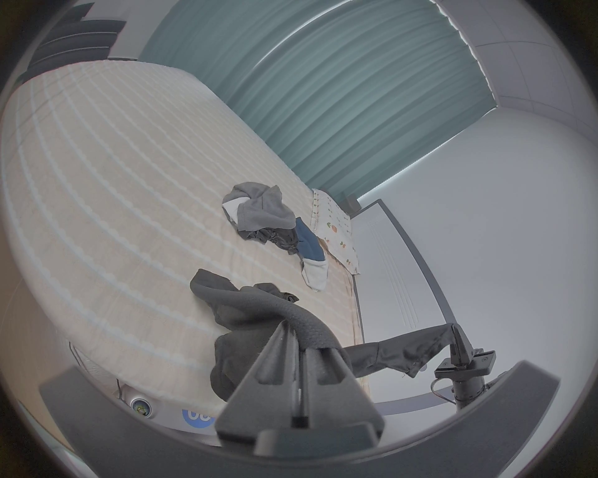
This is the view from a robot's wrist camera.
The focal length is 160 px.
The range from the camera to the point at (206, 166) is 20.3 inches.
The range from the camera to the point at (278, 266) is 22.1 inches.
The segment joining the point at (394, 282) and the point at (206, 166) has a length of 40.6 inches.
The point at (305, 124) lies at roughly 52.2 inches from the camera.
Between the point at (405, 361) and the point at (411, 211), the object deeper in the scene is the point at (411, 211).
